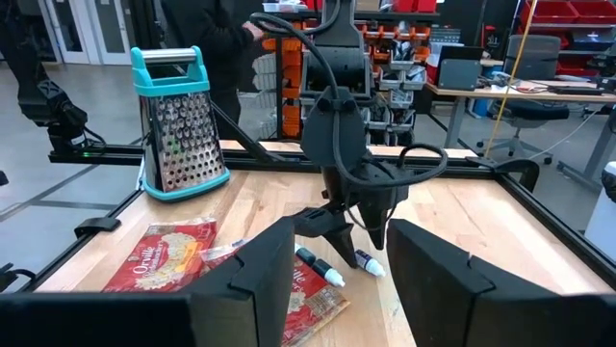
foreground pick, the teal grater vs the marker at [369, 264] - The marker
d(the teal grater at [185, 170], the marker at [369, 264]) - 358 millimetres
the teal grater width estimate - 123 millimetres
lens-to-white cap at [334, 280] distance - 385 millimetres
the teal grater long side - 256 millimetres
